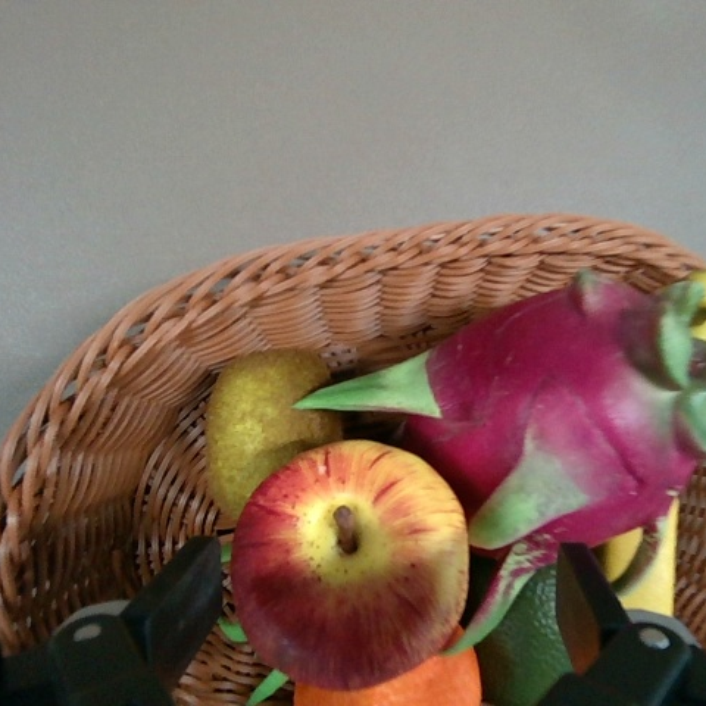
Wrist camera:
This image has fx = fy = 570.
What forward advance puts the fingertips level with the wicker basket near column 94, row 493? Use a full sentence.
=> The forward offset of the wicker basket near column 94, row 493 from the gripper's fingertips along the tool axis is 4 centimeters.
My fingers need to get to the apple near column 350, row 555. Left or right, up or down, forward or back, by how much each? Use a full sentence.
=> The three-part move needed to put the fingertips on the apple near column 350, row 555 is 1 centimeter to the left, 1 centimeter up and 1 centimeter back.
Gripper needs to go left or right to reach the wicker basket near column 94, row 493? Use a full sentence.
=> With the gripper as reference, the wicker basket near column 94, row 493 sits to the left.
